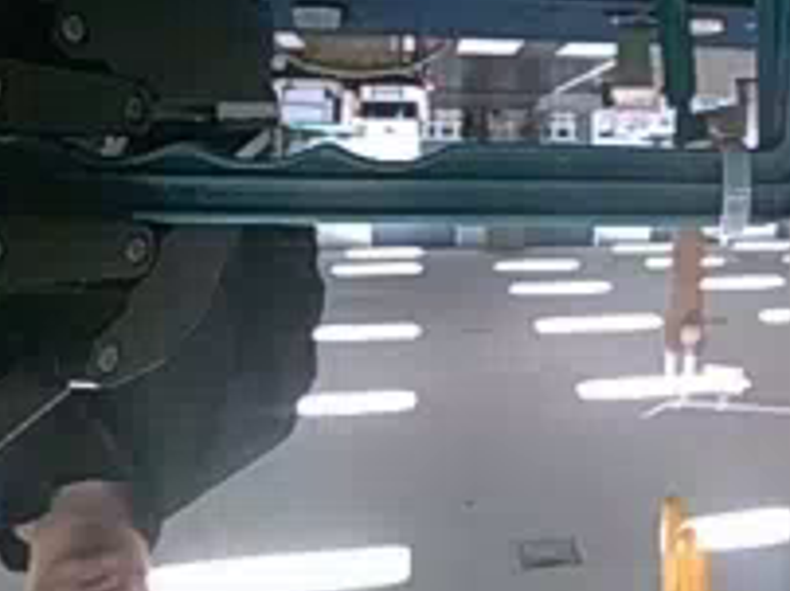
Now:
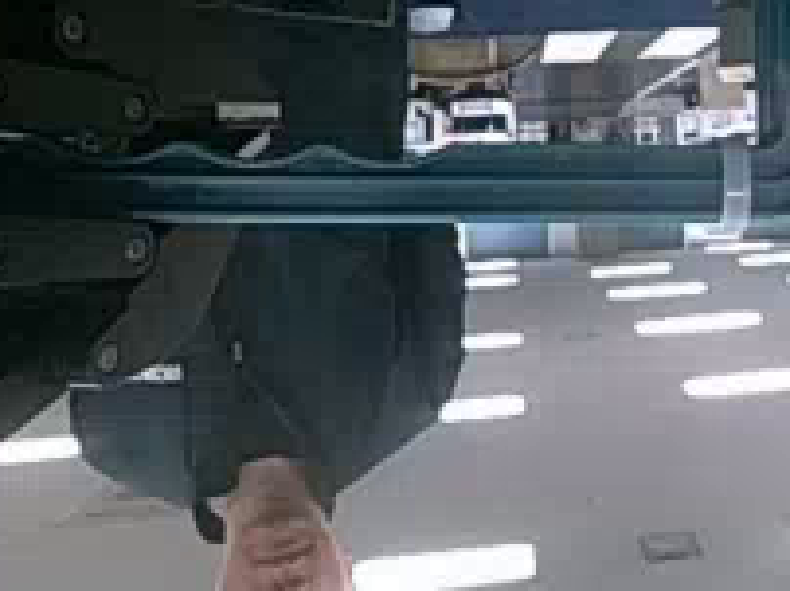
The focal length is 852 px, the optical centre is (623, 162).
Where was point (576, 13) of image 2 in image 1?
[476, 22]
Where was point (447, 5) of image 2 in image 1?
[334, 6]
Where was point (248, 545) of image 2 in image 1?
[52, 583]
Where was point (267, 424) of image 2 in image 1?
[91, 446]
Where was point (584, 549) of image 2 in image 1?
[461, 553]
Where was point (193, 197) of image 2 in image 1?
on the gripper
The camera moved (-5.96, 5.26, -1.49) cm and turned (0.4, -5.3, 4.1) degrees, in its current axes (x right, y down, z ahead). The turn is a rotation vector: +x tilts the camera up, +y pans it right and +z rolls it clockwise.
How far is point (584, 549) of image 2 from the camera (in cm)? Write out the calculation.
Same point in image 1: (461, 553)
Lens distortion: small
With the camera's turn undone = (461, 553) rotated by (-0.4, 5.3, -4.1) degrees = (569, 563)
Parallax in x = 569 - 584 = -15 px
Pixels from centre = 569 - 623 = -54 px
Depth = (focal length * move right - pixels from centre * move ahead) / parallax = (852 * (-5.96) - (-54) * (-1.49)) / (-15) = (-5077.92 - 80.46) / (-15) = -5158.38 / (-15) = 343.9 cm
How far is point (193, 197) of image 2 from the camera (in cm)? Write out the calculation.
Same point in image 1: it moves with the camera, so can't triangulate
Depth ~ 11.4 cm
